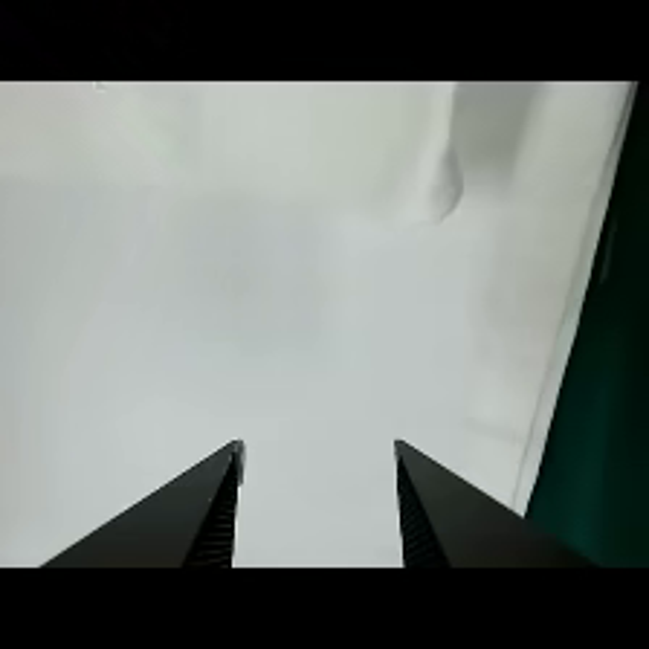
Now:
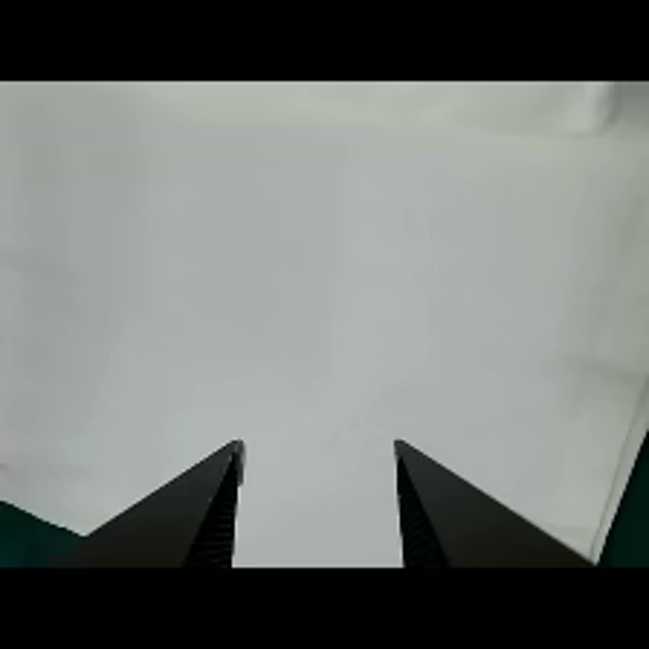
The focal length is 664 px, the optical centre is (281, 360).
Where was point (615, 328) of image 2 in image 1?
[500, 386]
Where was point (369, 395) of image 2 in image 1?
[269, 454]
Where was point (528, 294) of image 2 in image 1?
[413, 354]
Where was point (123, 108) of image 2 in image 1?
out of view
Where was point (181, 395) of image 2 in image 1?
[82, 458]
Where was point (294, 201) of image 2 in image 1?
[168, 266]
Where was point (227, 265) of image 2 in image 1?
[109, 331]
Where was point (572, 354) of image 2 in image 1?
[461, 411]
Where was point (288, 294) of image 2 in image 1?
[175, 358]
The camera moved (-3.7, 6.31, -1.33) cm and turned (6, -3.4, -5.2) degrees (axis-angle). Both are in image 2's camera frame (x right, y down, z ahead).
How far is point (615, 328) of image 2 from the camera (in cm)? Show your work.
Match in image 1: (500, 386)
Lens distortion: small
Without the rotation = (500, 386) rotated by (-6, 3.4, 5.2) degrees = (541, 480)
Parallax in y = 480 - 328 = 152 px
Pixels from centre = 480 - 360 = 120 px
Depth = (focal length * move down - pixels from centre * move ahead) / parallax = (664 * 6.31 - 120 * (-1.33)) / 152 = (4189.84 - (-159.6)) / 152 = 4349.44 / 152 = 28.6 cm
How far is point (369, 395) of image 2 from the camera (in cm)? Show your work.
Match in image 1: (269, 454)
Lens distortion: small
Without the rotation = (269, 454) rotated by (-6, 3.4, 5.2) degrees = (297, 527)
Parallax in y = 527 - 395 = 132 px
Pixels from centre = 527 - 360 = 167 px
Depth = (focal length * move down - pixels from centre * move ahead) / parallax = (664 * 6.31 - 167 * (-1.33)) / 132 = (4189.84 - (-222.11)) / 132 = 4411.95 / 132 = 33.4 cm
